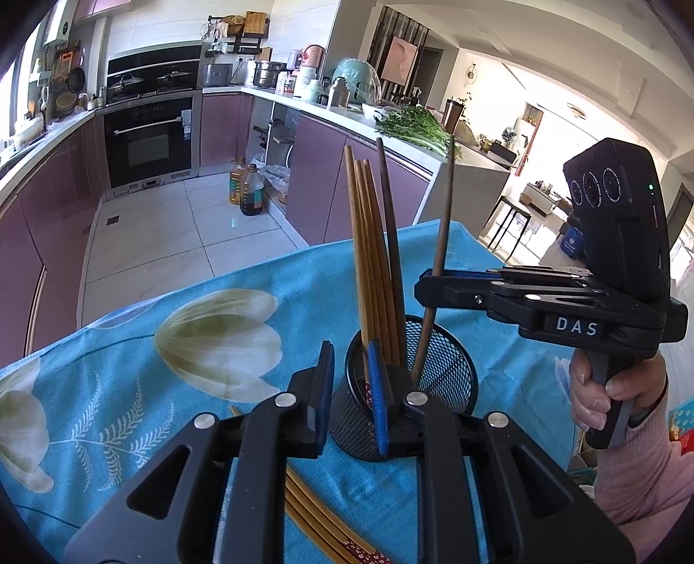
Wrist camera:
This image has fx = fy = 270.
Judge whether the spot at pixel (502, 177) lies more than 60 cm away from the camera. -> Yep.
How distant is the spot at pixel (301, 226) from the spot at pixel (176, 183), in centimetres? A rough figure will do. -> Approximately 136 cm.
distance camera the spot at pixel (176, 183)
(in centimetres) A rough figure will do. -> Approximately 179 cm.
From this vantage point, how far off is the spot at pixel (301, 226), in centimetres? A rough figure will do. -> Approximately 141 cm.
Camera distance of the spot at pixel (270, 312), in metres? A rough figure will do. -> Approximately 0.27 m.
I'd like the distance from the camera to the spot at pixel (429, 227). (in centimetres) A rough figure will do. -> Approximately 47 cm.
